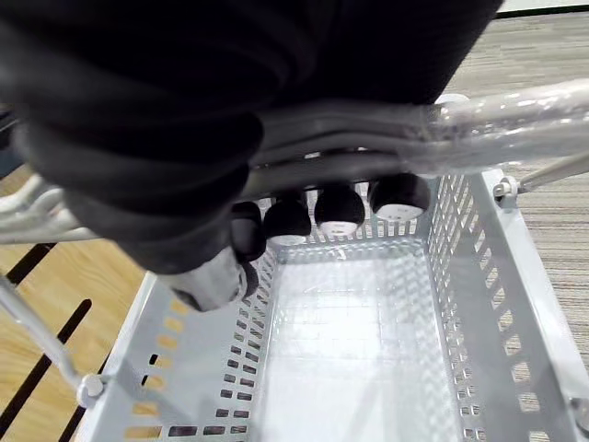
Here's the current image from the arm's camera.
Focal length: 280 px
[INFO] the grey perforated plastic basket @ <479, 276> depth estimate (millimeters): 208
[INFO] sensor-to-pixel <450, 323> distance (millimeters): 293
[INFO] lens-to-pixel <442, 118> distance (millimeters): 74
[INFO] pixel <276, 291> depth value (millimeters): 413
[INFO] depth to pixel <311, 133> (millimeters): 78
[INFO] range to pixel <383, 425> (millimeters): 290
[INFO] nearest to cam (pixel <258, 167>|pixel <138, 414>): pixel <258, 167>
